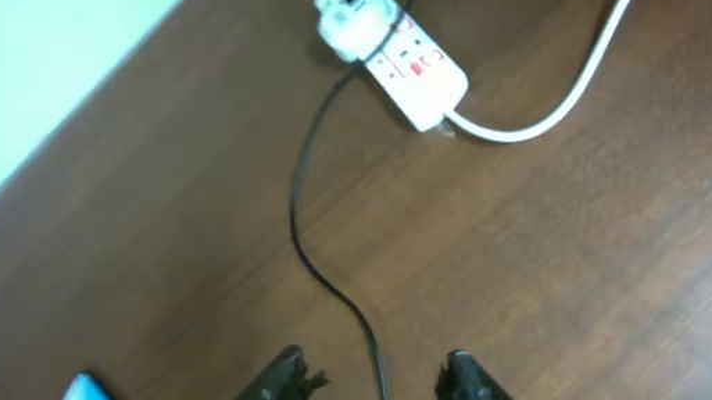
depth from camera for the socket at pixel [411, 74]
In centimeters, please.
approximately 42.5 centimeters
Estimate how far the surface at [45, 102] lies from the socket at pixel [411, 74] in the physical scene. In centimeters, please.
approximately 52.0 centimeters
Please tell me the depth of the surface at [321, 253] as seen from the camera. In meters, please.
approximately 0.439 meters
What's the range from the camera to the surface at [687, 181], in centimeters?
approximately 32.8 centimeters
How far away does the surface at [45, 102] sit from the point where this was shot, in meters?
approximately 0.633 meters
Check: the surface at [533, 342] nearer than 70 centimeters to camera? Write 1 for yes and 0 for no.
1
